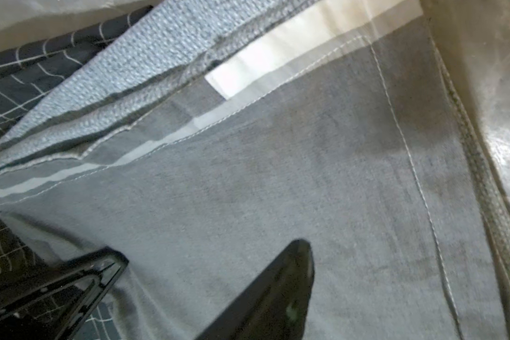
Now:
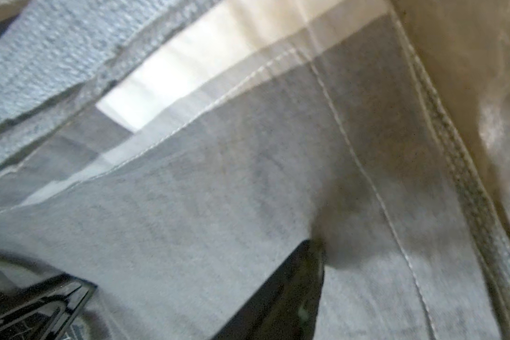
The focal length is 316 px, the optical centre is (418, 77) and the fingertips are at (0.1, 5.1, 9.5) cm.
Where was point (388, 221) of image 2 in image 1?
[412, 167]
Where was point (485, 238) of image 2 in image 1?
[482, 188]
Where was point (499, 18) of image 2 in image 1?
[495, 22]
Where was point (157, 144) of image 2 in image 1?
[239, 110]
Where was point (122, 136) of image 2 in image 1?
[217, 102]
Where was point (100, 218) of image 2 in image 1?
[161, 185]
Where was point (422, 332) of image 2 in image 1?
[433, 261]
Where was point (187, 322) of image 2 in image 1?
[221, 284]
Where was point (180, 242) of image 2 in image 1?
[235, 199]
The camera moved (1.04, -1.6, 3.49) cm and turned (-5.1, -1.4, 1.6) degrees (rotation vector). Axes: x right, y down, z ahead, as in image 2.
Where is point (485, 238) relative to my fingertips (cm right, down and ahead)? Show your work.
In image 1: (482, 188)
Lens distortion: small
Corrected for the turn = (482, 188) rotated by (5.1, 1.4, -1.6) degrees = (491, 156)
Shift in y = 156 - 238 = -82 px
Pixels from centre = 156 - 77 = 79 px
Depth = (focal length · move down - pixels from centre · move ahead) / shift = (316 · (-1.6) - 79 · 3.49) / (-82) = (-505.6 - 275.71) / (-82) = -781.31 / (-82) = 9.5 cm
Right of the camera ≈ 2.0 cm
Down from the camera ≈ 4.5 cm
Offset = (right, down, depth) - fingertips = (2.0, 4.5, 9.5) - (0.1, 5.1, 9.5) = (1.9, -0.6, 0.0) cm
Between the fingers? yes
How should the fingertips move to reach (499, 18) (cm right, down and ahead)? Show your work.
In image 1: (495, 22)
Lens distortion: small
Corrected for the turn = (495, 22) rotated by (5.1, 1.4, -1.6) degrees = (503, -10)
Shift in y = -10 - 18 = -28 px
Pixels from centre = -10 - 77 = -87 px
Depth = (focal length · move down - pixels from centre · move ahead) / shift = (316 · (-1.6) - (-87) · 3.49) / (-28) = (-505.6 - (-303.63)) / (-28) = -201.97 / (-28) = 7.2 cm
Right of the camera = (x - centre x) · depth / focal length = (499 - 418) · 7.2 / 316 = 1.8 cm
Down from the camera = (y - centre y) · depth / focal length = (18 - 77) · 7.2 / 316 = -1.3 cm
Offset = (right, down, depth) - fingertips = (1.8, -1.3, 7.2) - (0.1, 5.1, 9.5) = (1.7, -6.4, -2.3) cm
Between the fingers? no
